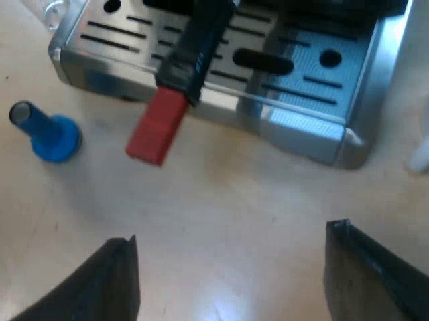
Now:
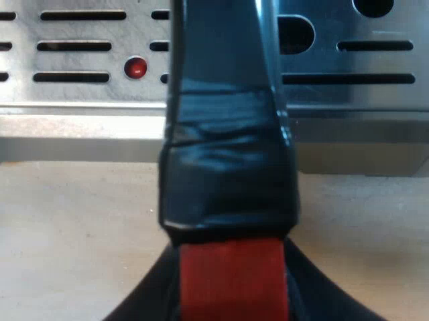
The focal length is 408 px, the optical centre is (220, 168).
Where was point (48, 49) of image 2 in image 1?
[163, 46]
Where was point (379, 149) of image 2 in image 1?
[311, 138]
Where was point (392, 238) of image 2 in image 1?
[316, 201]
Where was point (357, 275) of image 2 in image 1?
[288, 215]
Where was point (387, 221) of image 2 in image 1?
[316, 191]
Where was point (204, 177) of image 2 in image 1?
[194, 83]
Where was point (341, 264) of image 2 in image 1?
[281, 206]
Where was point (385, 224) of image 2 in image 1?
[315, 192]
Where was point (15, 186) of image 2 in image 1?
[123, 116]
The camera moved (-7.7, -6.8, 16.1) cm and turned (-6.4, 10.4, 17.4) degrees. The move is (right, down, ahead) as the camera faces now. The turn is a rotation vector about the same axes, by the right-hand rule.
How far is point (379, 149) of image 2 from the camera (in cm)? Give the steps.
In image 1: (311, 138)
Lens distortion: small
Without the rotation = (311, 138) rotated by (6.4, -10.4, -17.4) degrees = (218, 79)
Disparity in x = 218 - 379 = -161 px
Pixels from centre = 218 - 220 = -2 px
Depth = (focal length * move right - pixels from centre * move ahead) / disparity = (408 * (-7.7) - (-2) * 16.1) / (-161) = (-3141.6 - (-32.2)) / (-161) = -3109.4 / (-161) = 19.3 cm
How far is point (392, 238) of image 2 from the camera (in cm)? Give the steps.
In image 1: (316, 201)
Lens distortion: small
Without the rotation = (316, 201) rotated by (6.4, -10.4, -17.4) degrees = (240, 137)
Disparity in x = 240 - 392 = -152 px
Pixels from centre = 240 - 220 = 20 px
Depth = (focal length * move right - pixels from centre * move ahead) / disparity = (408 * (-7.7) - 20 * 16.1) / (-152) = (-3141.6 - 322) / (-152) = -3463.6 / (-152) = 22.8 cm
